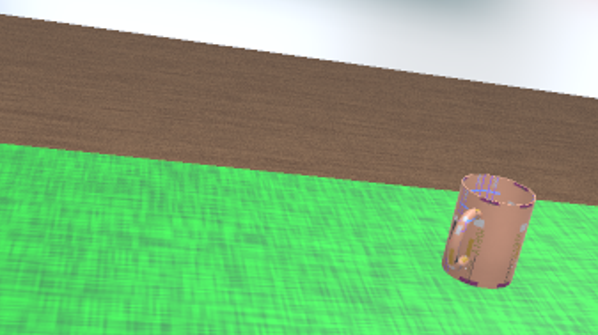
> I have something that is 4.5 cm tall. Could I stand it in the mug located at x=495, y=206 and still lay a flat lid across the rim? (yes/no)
yes
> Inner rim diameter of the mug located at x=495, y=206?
about 6.8 cm
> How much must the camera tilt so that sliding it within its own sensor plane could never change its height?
about 69°
